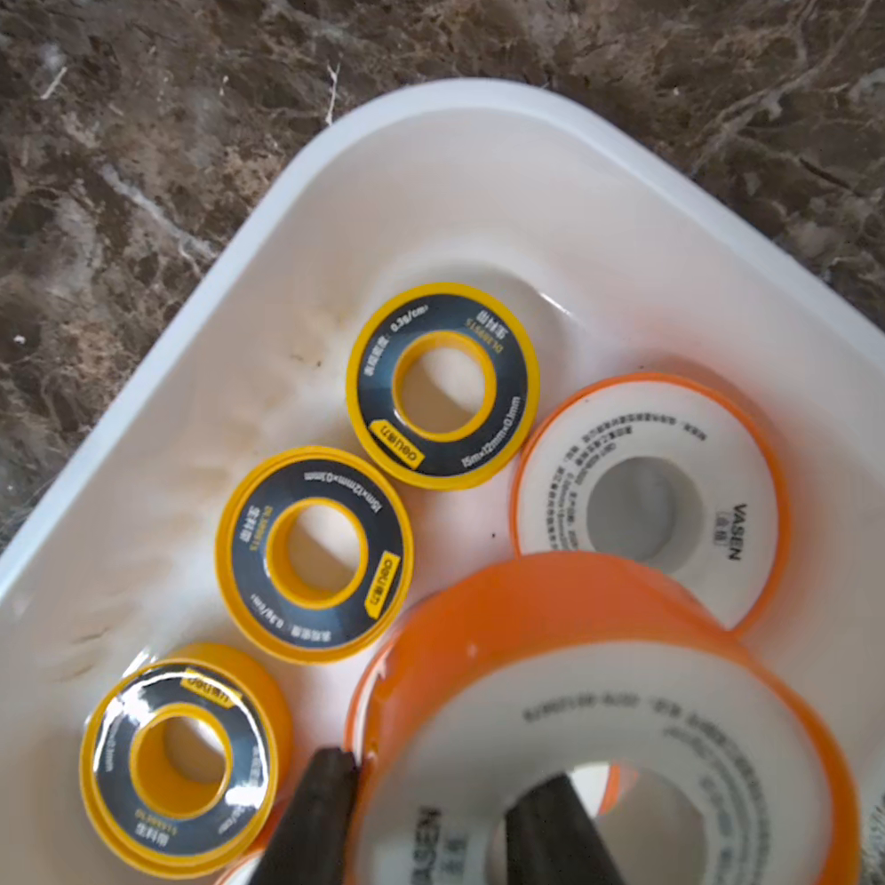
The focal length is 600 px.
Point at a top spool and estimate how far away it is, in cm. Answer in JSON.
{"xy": [438, 451], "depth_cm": 16.6}
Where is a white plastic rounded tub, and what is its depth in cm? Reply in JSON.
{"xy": [474, 181], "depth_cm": 14.8}
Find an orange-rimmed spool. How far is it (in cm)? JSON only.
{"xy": [562, 663], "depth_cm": 7.6}
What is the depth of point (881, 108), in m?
0.185
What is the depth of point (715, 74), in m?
0.188
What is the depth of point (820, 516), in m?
0.139
